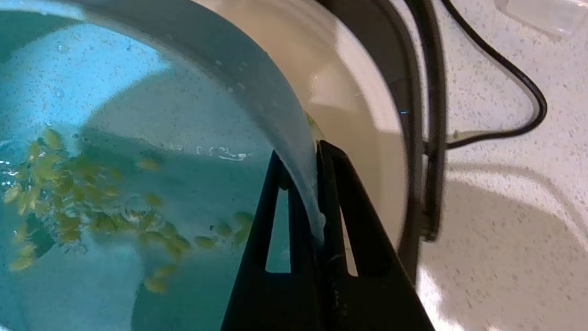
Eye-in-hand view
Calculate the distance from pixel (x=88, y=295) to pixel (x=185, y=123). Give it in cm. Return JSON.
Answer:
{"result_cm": 6.3}
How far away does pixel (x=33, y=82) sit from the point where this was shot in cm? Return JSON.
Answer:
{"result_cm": 11.2}
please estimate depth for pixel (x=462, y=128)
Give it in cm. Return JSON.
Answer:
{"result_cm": 37.6}
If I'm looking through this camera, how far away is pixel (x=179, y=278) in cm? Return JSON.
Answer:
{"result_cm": 13.5}
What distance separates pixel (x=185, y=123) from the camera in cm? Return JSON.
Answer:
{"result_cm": 13.5}
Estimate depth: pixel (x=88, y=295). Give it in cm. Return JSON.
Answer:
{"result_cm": 12.3}
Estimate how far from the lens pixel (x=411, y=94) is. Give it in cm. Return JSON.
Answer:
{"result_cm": 23.2}
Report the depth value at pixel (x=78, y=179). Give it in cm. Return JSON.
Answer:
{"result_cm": 12.6}
